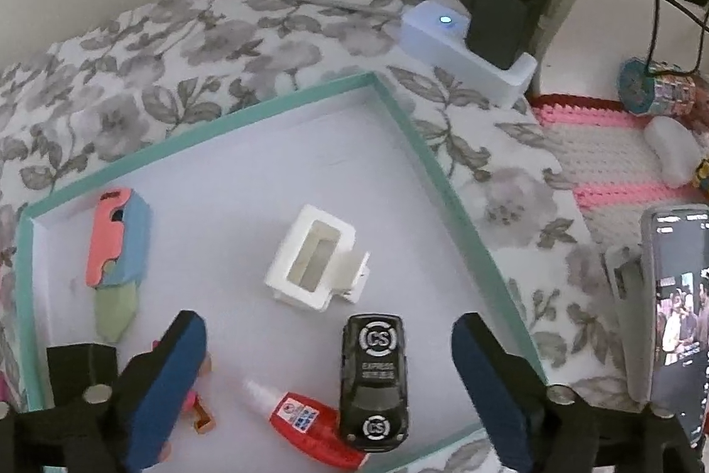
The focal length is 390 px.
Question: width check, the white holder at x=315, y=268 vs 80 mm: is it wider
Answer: no

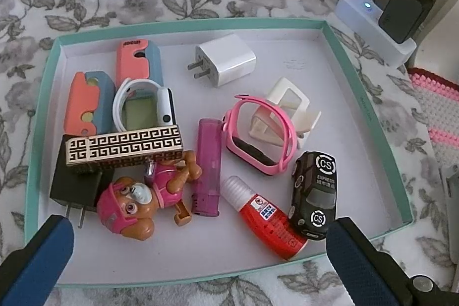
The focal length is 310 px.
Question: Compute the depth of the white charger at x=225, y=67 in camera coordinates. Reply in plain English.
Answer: 264 mm.

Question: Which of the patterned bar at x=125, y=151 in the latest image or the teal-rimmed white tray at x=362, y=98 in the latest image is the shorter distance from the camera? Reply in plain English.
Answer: Should be the patterned bar.

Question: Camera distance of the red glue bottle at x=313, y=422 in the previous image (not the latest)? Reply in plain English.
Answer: 170 mm or so.

